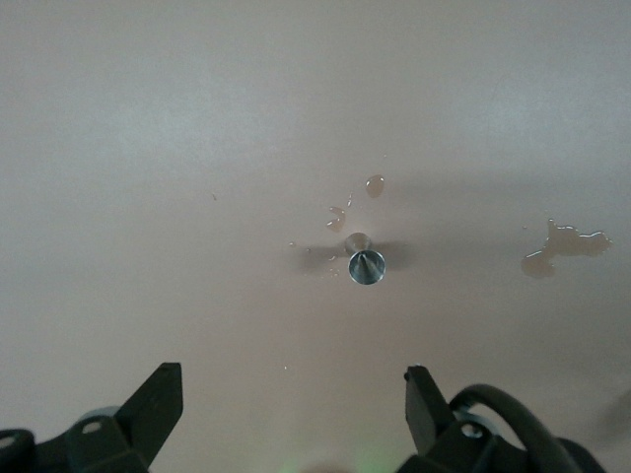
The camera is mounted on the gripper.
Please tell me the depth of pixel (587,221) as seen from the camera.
About 60.0 cm.
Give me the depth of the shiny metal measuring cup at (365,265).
Around 50.6 cm.
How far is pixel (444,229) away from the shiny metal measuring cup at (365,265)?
It's about 17.3 cm.
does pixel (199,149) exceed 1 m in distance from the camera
Nope
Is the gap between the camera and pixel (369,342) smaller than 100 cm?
Yep
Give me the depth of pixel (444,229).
Roughly 60.1 cm.
